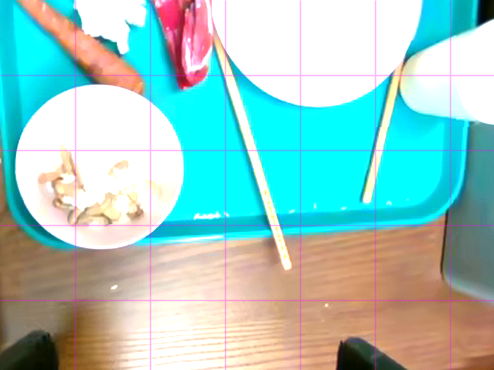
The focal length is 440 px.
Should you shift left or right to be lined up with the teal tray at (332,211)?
Right
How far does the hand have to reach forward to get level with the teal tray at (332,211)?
29.4 cm
